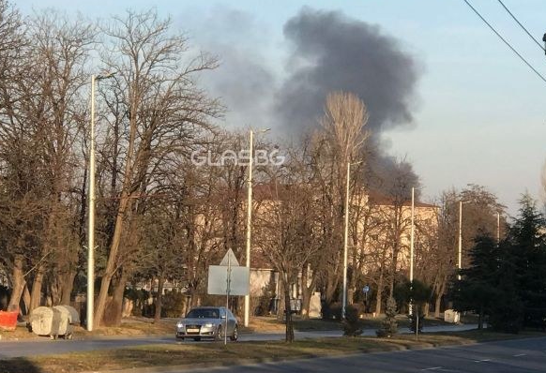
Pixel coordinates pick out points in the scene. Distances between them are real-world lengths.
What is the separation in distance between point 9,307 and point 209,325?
12498 mm

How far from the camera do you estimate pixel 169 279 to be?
5936cm

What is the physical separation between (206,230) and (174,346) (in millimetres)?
26750

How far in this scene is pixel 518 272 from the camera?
212 ft

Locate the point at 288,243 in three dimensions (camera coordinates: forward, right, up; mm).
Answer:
(61654, 974, -3582)

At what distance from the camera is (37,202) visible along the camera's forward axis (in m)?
40.8

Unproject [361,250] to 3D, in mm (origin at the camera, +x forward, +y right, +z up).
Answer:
(75776, 6856, -4971)

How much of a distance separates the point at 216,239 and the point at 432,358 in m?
27.9

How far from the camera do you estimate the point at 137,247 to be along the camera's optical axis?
4743cm

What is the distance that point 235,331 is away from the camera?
40439 millimetres

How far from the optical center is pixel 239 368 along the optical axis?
83.9ft

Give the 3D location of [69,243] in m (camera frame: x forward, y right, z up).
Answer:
(46.82, -9.81, -2.74)

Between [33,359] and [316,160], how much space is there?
158 feet

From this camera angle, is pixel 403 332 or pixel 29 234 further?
pixel 403 332

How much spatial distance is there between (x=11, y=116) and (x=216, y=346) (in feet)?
49.3

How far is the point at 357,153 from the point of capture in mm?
70765

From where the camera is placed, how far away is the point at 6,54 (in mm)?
40369

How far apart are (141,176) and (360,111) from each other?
89.3ft

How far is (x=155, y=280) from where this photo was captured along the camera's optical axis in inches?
2768

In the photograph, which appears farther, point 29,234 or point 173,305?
point 173,305

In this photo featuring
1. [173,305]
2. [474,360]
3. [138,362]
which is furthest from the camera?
[173,305]

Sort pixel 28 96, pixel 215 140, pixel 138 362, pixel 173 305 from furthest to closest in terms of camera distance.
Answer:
pixel 173 305
pixel 215 140
pixel 28 96
pixel 138 362
